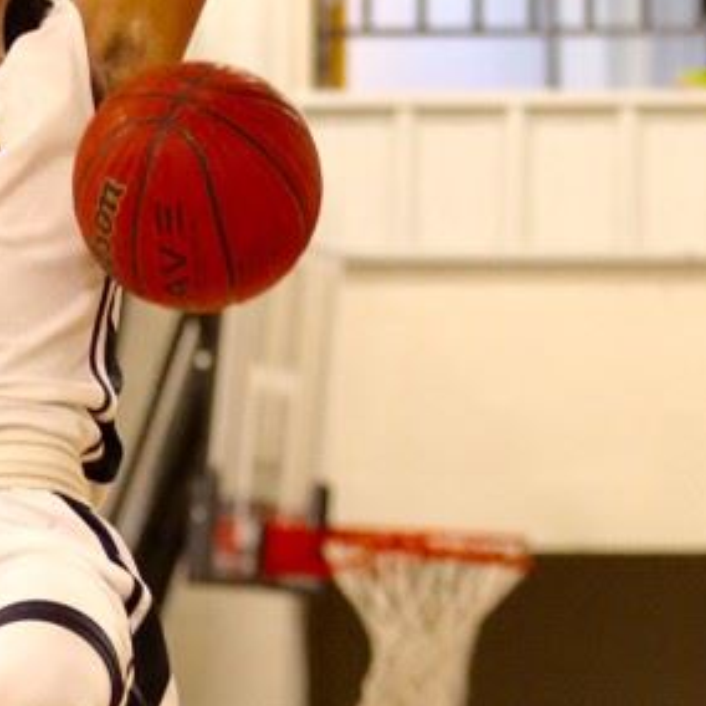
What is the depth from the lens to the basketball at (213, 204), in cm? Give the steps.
Opposite edges: (197, 62), (197, 315)
Actual span parallel to the image plane ≈ 27.7 cm
Span in pixels = 315 − 62 = 253 px
Focal length ≈ 4000 px
Distance = focal length × actual span / span in pixels = 4000 × 27.7 / 253 = 437.9 cm
